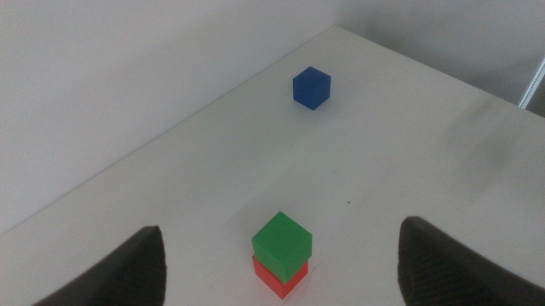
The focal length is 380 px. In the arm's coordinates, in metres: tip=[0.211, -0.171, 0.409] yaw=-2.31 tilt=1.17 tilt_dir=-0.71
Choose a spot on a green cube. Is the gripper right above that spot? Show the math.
Green cube: pixel (283, 240)
Going straight down, the gripper lands: below the image
Error right in the image ≈ -0.018 m
Error up in the image ≈ 0.169 m
Image right, in the arm's axes = (cos(yaw), sin(yaw)) = (cos(-2.31), sin(-2.31)) = (-0.674, -0.739)
Image up, in the arm's axes = (-sin(yaw), cos(yaw)) = (0.739, -0.674)
Move = error right × image right + error up × image up = -0.018 × (-0.674, -0.739) + 0.169 × (0.739, -0.674) = (0.137, -0.101) m
Goal = tip + move = (0.211, -0.171) + (0.137, -0.101) = (0.348, -0.272) m
Distance to move = √(0.137² + (-0.101)²) = 0.170 m
Lined up (within 0.02 m)? 0.170 ≥ 0.02, so no
